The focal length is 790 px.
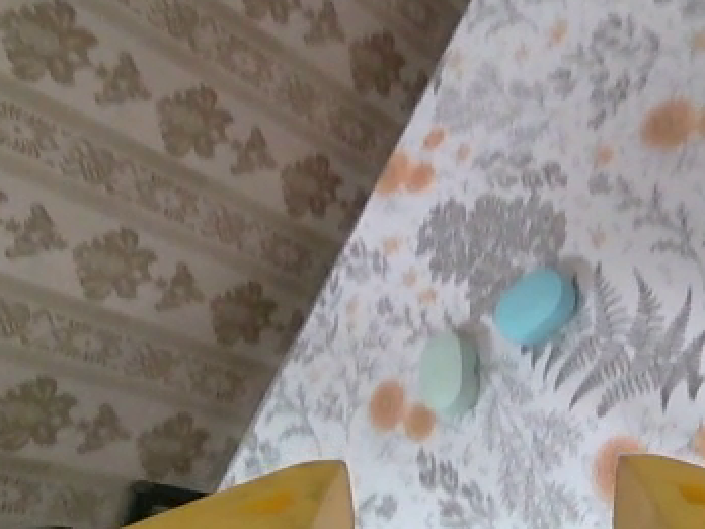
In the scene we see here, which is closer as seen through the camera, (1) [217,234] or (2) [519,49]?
(2) [519,49]

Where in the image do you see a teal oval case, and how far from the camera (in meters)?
(535, 303), 0.535 meters

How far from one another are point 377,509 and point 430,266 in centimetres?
19.3

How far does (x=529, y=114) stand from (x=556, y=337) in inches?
7.82

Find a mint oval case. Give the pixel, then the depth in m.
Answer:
(450, 371), 0.577 m

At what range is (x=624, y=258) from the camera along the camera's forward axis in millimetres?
522

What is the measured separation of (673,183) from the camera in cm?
51.3

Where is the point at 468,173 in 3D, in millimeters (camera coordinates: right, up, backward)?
(100, 78, -667)

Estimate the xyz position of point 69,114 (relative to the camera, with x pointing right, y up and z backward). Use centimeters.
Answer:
(-22.5, 12.2, -66.8)

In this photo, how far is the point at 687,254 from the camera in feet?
1.600

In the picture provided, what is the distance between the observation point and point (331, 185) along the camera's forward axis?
817 millimetres

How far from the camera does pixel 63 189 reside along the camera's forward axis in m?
0.684

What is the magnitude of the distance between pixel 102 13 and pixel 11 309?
0.251 metres

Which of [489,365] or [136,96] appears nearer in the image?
[489,365]

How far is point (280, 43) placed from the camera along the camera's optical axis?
0.743 m

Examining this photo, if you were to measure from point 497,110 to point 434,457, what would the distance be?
0.291 m

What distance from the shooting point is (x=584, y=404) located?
0.510 metres

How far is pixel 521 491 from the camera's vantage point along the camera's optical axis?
1.717ft

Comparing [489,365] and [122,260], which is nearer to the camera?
[489,365]
